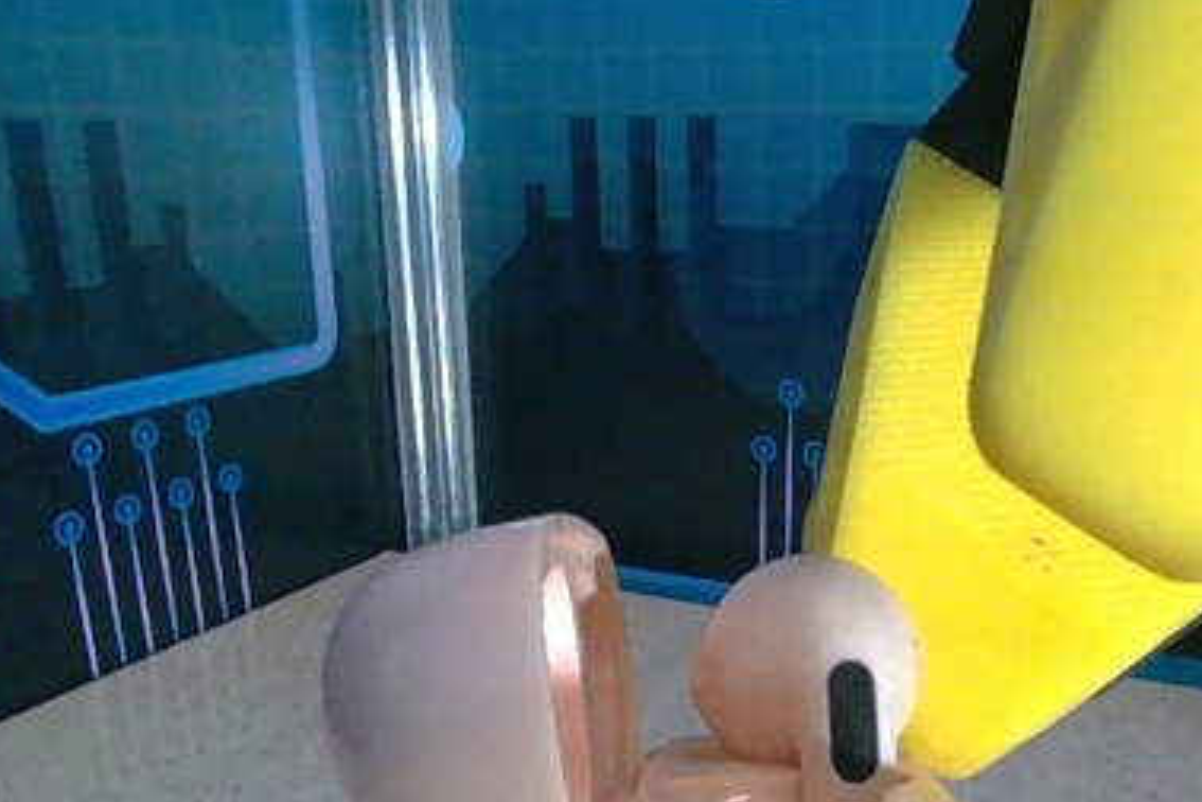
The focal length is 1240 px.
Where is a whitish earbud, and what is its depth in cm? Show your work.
Pixel: (809, 666)
Endpoints: (726, 596), (896, 745)
Size in the image = sqrt((896 - 726)**2 + (745 - 596)**2) = 226 px
Real size ~ 1.5 cm
Distance = focal length * real size / size in the image = 1240 * 1.5 / 226 = 8.2 cm
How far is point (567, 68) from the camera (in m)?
0.80
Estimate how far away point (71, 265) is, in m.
0.64
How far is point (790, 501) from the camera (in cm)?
81.5
